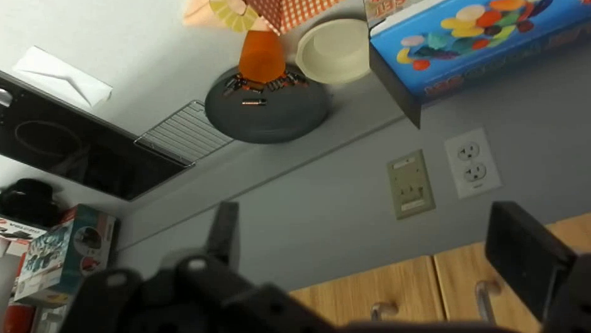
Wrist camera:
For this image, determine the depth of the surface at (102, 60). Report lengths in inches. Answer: 33.8 inches.
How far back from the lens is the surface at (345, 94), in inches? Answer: 38.5 inches.
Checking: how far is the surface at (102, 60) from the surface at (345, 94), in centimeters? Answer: 48.8 centimeters.
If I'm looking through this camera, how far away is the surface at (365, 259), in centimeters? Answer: 84.2 centimeters.
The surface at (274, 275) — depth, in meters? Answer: 0.971 meters.
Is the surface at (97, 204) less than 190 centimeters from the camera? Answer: Yes.
